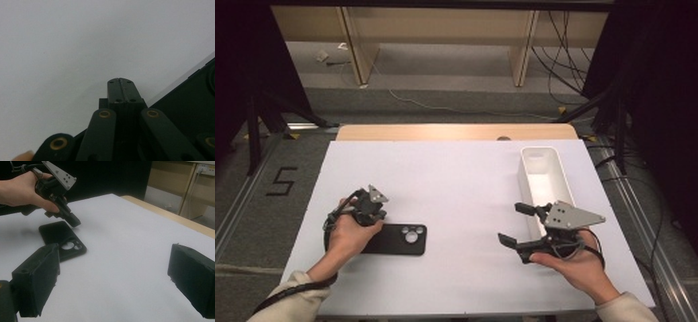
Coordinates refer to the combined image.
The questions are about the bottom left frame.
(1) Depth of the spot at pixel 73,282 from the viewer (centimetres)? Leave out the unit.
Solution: 25
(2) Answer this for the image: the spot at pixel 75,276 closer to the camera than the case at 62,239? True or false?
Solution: True.
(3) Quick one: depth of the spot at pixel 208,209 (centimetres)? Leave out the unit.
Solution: 215
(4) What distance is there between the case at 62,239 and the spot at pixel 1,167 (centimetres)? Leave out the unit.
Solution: 60
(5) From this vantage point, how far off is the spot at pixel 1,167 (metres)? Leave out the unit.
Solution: 0.66
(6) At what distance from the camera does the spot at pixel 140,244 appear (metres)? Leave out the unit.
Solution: 0.36
